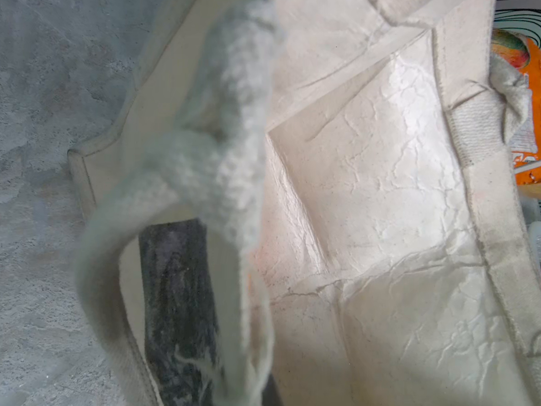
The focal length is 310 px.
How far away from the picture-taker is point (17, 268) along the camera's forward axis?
0.243m

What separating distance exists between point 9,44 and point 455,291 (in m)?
0.441

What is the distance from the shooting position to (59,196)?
27.0 centimetres

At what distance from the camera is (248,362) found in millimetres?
69

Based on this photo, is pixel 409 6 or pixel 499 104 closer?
pixel 409 6

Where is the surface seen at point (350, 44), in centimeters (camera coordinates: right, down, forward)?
(3.7, -7.0, 14.8)

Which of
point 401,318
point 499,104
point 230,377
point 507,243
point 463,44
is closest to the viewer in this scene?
point 230,377

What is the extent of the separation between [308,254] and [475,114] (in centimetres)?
15.0

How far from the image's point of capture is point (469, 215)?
0.755 feet

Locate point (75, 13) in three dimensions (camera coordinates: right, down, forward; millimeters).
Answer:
(-209, -188, 317)

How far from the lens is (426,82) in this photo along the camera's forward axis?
7.31 inches

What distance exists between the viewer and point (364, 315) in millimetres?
269

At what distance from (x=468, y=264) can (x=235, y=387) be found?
23.3cm

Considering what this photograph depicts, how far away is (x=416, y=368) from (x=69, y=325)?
11.35 inches

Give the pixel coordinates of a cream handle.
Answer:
[232, 117]

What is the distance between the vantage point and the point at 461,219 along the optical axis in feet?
0.764

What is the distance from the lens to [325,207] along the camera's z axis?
0.255 metres

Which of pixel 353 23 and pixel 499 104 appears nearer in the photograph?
pixel 353 23
